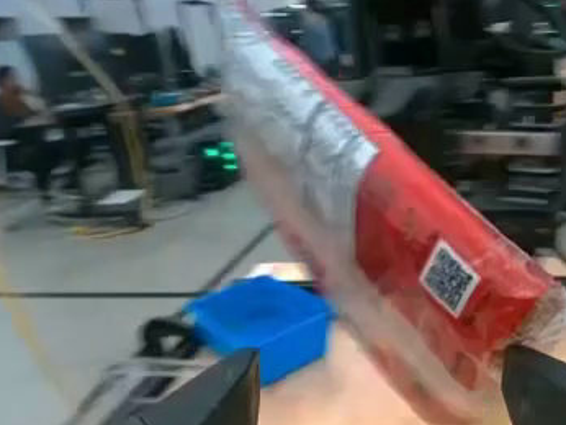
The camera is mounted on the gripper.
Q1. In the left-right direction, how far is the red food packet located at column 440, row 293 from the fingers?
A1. right 1.5 centimeters

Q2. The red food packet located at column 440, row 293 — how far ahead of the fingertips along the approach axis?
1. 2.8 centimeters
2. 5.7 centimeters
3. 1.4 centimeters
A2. 3

